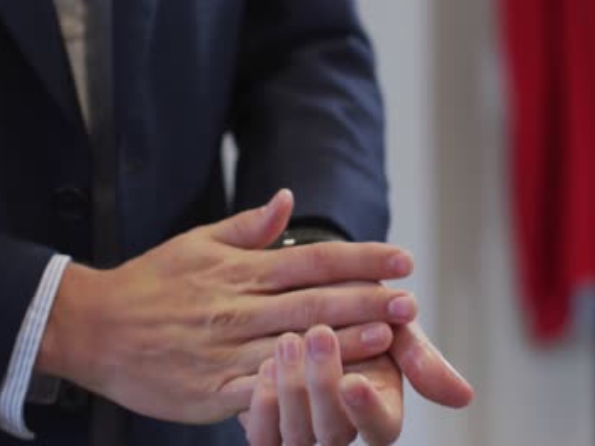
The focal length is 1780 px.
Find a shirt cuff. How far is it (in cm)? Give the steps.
Position in the image: (26, 353)
Opposite edges: (4, 431), (56, 255)
Size in the image = √((56 − 4)² + (431 − 255)²) = 184 px
True size ≈ 9.2 cm
Depth = focal length × true size / size in the image = 1780 × 9.2 / 184 = 89.0 cm
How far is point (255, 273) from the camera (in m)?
0.880
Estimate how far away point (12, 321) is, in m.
0.882
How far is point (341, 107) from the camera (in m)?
1.022
